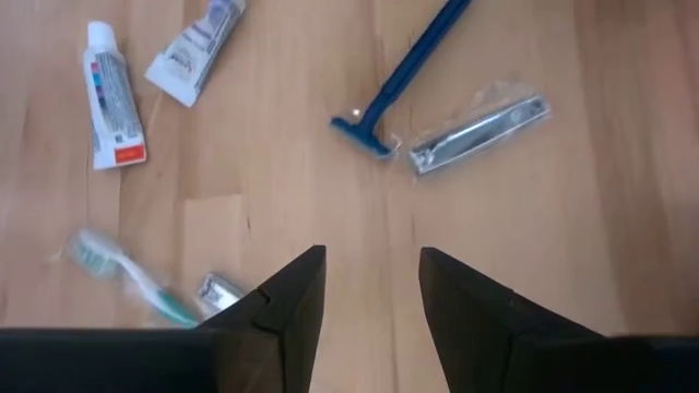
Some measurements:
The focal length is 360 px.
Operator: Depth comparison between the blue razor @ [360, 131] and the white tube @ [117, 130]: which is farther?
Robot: The farther one is the white tube.
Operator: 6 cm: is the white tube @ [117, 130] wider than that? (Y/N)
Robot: N
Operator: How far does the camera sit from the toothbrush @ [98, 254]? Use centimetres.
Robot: Estimated at 23 cm.
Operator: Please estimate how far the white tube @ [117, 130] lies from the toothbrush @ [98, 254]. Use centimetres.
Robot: approx 8 cm
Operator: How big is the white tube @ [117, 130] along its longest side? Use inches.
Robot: close to 4 in
